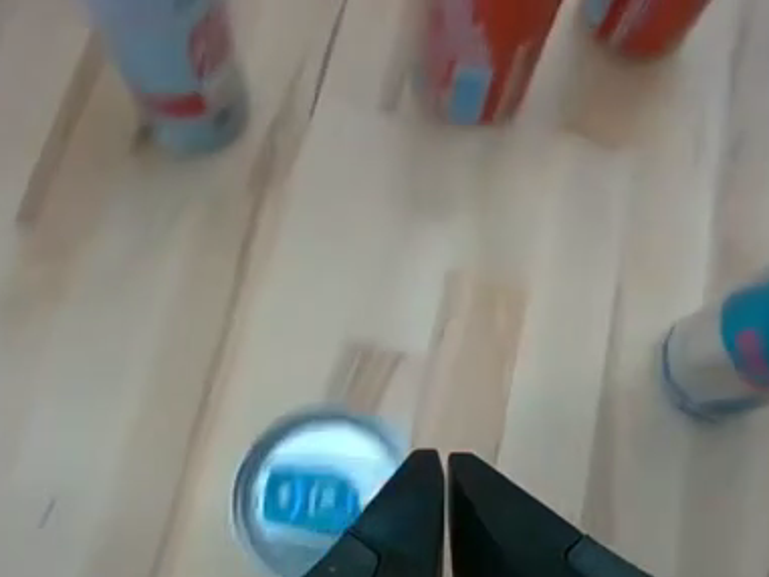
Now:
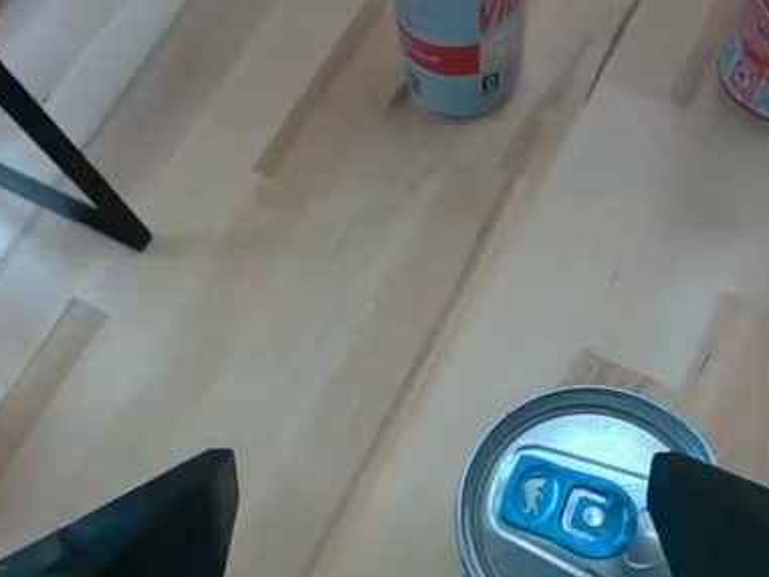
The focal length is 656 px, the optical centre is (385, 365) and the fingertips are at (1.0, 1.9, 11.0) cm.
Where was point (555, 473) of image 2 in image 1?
[296, 479]
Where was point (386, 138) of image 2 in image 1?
[138, 175]
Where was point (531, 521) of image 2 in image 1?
[287, 514]
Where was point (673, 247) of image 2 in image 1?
[405, 238]
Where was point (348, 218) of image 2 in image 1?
[117, 257]
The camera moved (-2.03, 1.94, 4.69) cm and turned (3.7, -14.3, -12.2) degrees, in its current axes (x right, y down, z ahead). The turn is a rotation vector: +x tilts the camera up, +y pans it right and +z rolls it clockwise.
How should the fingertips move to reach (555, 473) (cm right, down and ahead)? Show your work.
In image 1: (296, 479)
Lens distortion: small
With the camera's turn undone = (296, 479) rotated by (-3.7, 14.3, 12.2) degrees = (432, 518)
Shift in x = 432 − 555 = -123 px
Pixels from centre = 432 − 385 = 47 px
Depth = (focal length × move right − pixels from centre × move ahead) / shift = (656 × (-2.03) − 47 × 4.69) / (-123) = (-1331.68 − 220.43) / (-123) = -1552.11 / (-123) = 12.6 cm
Right of the camera = (x − centre x) × depth / focal length = (555 − 385) × 12.6 / 656 = 3.3 cm
Down from the camera = (y − centre y) × depth / focal length = (473 − 365) × 12.6 / 656 = 2.1 cm
From the fingertips = (right, down, depth) − fingertips = (3.3, 2.1, 12.6) − (1.0, 1.9, 11.0) = (2.3, 0.2, 1.6) cm
Is that point where the fingertips would close? maybe
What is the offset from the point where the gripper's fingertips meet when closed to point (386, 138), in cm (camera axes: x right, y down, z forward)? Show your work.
In image 1: (138, 175)
Lens distortion: small
With the camera's turn undone = (138, 175) rotated by (-3.7, 14.3, 12.2) degrees = (351, 201)
Shift in y = 201 − 138 = 63 px
Pixels from centre = 201 − 365 = -164 px
Depth = (focal length × move down − pixels from centre × move ahead) / shift = (656 × 1.94 − (-164) × 4.69) / 63 = (1272.64 − (-769.16)) / 63 = 2041.8 / 63 = 32.4 cm
Right of the camera = (x − centre x) × depth / focal length = (386 − 385) × 32.4 / 656 = 0.0 cm
Down from the camera = (y − centre y) × depth / focal length = (138 − 365) × 32.4 / 656 = -11.2 cm
From the fingertips = (right, down, depth) − fingertips = (0.0, -11.2, 32.4) − (1.0, 1.9, 11.0) = (-1.0, -13.1, 21.4) cm
Is that point where the fingertips would close? no
